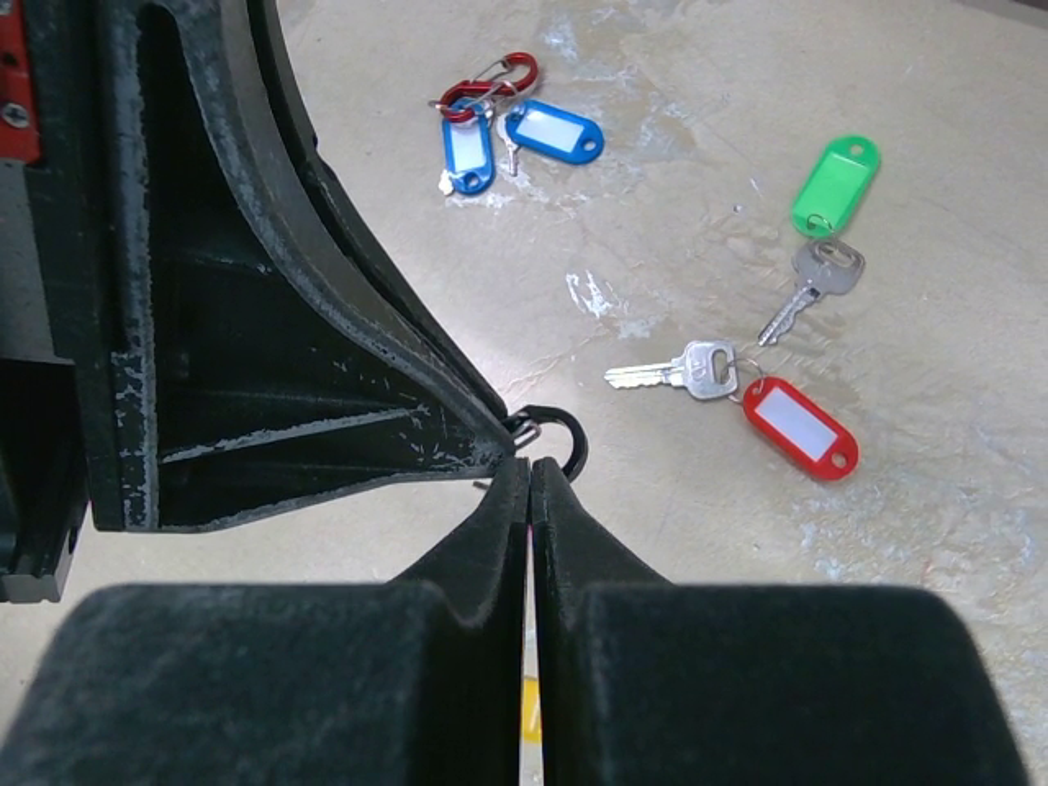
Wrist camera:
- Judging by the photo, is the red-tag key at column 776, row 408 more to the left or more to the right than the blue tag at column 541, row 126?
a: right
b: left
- a: right
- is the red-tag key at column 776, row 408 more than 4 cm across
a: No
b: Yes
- a: No
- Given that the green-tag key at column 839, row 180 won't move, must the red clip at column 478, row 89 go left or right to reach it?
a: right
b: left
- a: right
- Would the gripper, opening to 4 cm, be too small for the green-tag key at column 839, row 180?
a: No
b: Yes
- a: No
